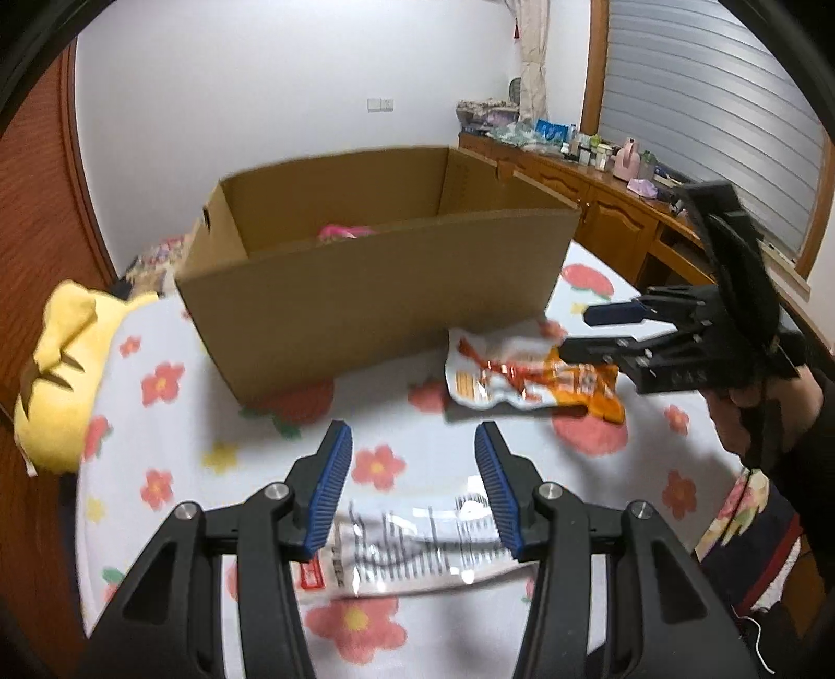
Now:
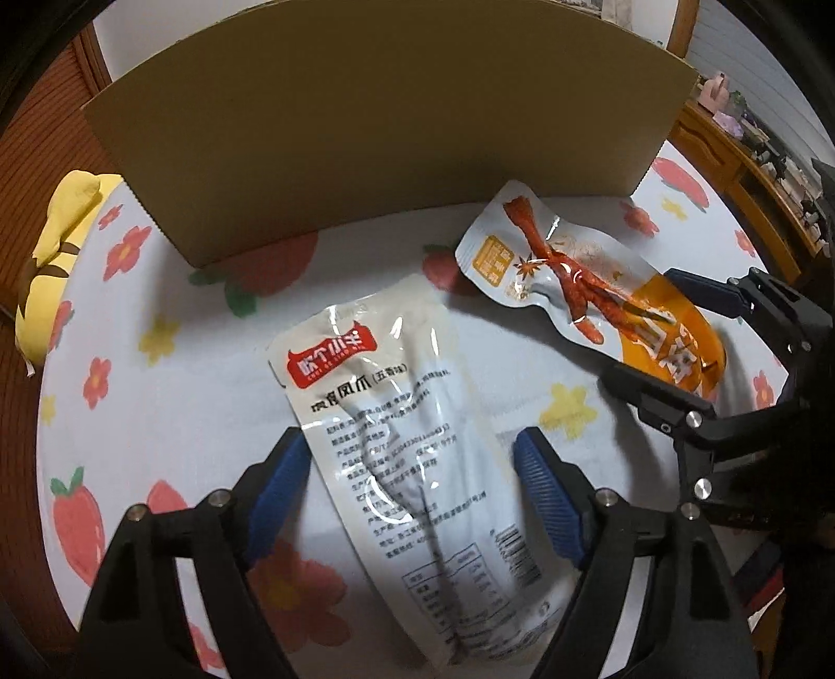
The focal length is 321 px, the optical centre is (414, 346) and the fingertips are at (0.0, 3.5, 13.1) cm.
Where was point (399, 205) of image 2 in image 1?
[388, 357]
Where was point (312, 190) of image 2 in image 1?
[332, 353]
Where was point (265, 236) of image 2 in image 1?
[297, 383]
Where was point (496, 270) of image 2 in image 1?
[469, 391]
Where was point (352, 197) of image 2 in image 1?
[357, 356]
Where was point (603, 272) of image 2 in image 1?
[525, 360]
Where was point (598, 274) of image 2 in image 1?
[522, 362]
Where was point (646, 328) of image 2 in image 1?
[561, 378]
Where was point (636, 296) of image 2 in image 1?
[547, 362]
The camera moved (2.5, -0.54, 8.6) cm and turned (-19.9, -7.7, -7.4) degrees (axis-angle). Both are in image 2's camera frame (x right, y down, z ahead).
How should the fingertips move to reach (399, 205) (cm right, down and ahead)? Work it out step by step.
In image 1: (388, 357)
Lens distortion: small
Without the rotation = (388, 357) rotated by (19.9, 7.7, 7.4) degrees = (438, 242)
Disparity in x = 438 − 399 = 39 px
Pixels from centre = 438 − 414 = 24 px
Depth = (focal length × move right − pixels from centre × move ahead) / disparity = (321 × 2.5 − 24 × 8.6) / 39 = (802.5 − 206.4) / 39 = 596.1 / 39 = 15.3 cm
Right of the camera ≈ -0.8 cm
Down from the camera ≈ -7.2 cm
From the fingertips = (right, down, depth) − fingertips = (-0.8, -7.2, 15.3) − (0.0, 3.5, 13.1) = (-0.8, -10.7, 2.2) cm
Between the fingers? no
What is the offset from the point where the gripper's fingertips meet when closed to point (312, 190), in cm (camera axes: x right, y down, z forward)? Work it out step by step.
In image 1: (332, 353)
Lens distortion: too large to triangulate
Estimated depth ≈ 13.5 cm
Right of the camera ≈ -4.8 cm
Down from the camera ≈ -7.5 cm
From the fingertips = (right, down, depth) − fingertips = (-4.8, -7.5, 13.5) − (0.0, 3.5, 13.1) = (-4.8, -11.0, 0.4) cm
Between the fingers? no
